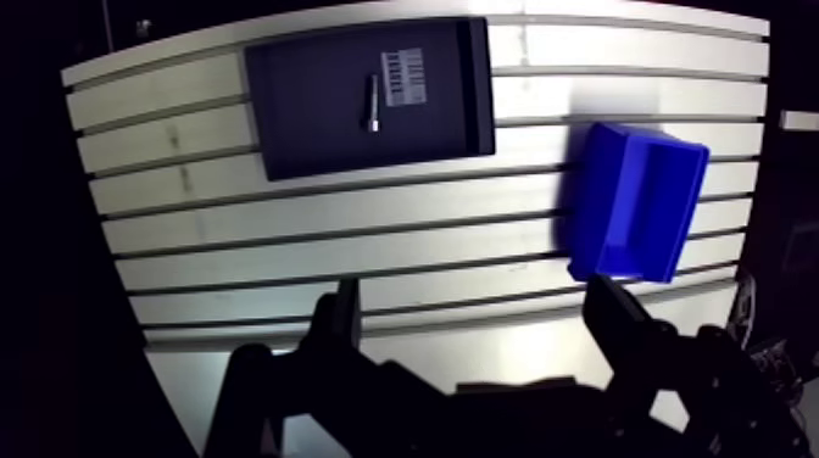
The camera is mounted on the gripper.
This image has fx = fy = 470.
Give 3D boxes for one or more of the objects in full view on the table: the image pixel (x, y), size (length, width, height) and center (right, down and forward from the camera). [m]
1. black tray: [404, 91]; [0.207, 0.130, 0.029]; [-0.032, -0.117, 0.403] m

